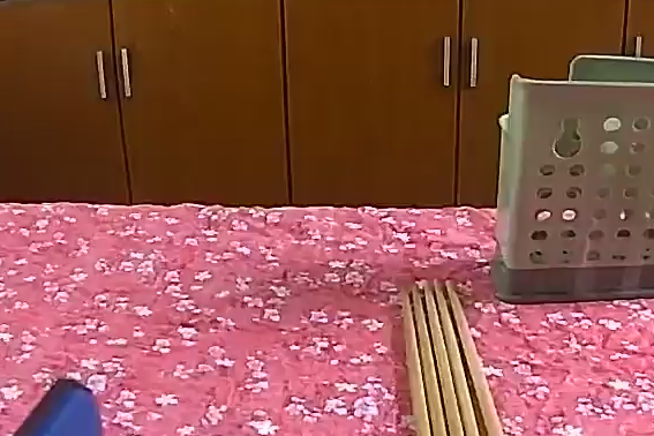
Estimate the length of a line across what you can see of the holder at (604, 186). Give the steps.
Actual span ≈ 16.0 cm
Edges: (603, 300), (619, 56)
Span in the image = √((619 - 603)² + (300 - 56)²) = 245 px
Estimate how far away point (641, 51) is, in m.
1.553
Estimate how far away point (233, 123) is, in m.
1.551
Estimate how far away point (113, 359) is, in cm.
37.3
